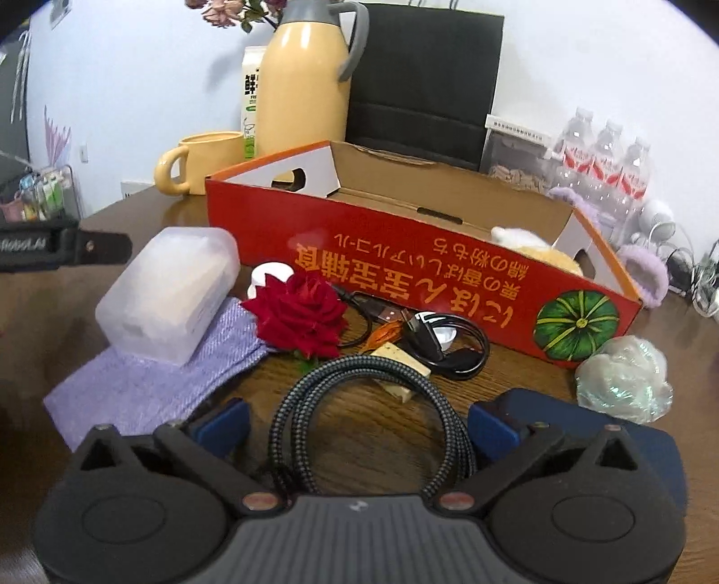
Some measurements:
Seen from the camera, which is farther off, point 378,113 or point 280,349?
point 378,113
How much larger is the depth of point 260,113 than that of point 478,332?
20.2 cm
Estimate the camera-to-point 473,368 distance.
18.8 cm
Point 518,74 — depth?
42.9 cm
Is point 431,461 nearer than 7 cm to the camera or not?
nope
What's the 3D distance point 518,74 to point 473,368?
58.1 cm
